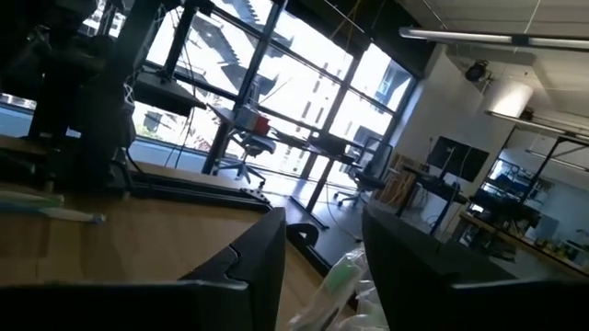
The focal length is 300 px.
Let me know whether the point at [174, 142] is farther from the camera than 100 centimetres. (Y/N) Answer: Y
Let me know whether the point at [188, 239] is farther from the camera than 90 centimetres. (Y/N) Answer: N
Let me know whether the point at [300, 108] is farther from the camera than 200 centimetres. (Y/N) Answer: Y
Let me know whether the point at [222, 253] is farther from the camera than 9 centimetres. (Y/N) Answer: N
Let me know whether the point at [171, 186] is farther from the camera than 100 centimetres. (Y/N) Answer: N
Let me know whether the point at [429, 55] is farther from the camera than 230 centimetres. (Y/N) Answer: Y
